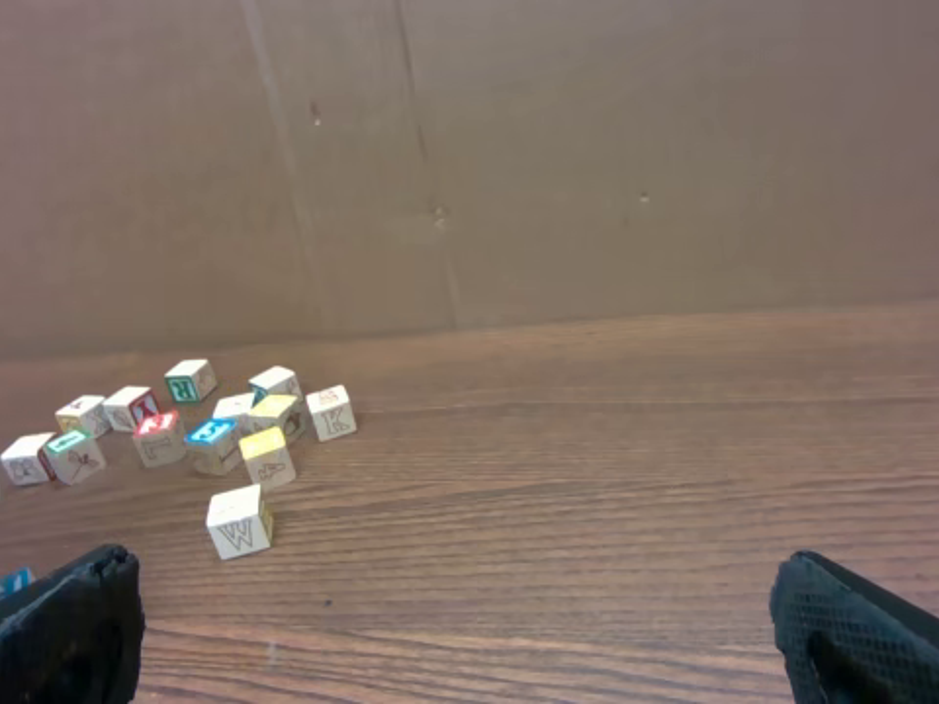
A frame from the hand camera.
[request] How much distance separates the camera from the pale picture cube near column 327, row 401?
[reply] 49.4 cm
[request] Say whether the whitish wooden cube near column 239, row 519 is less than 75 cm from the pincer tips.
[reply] Yes
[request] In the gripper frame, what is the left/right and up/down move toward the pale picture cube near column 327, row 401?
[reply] 11.5 cm left, 17.1 cm down
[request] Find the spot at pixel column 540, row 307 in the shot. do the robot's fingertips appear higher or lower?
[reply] Lower
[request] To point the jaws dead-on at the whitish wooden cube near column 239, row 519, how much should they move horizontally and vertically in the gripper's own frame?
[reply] 14.1 cm left, 17.9 cm down
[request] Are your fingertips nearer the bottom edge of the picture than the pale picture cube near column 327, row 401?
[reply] Yes
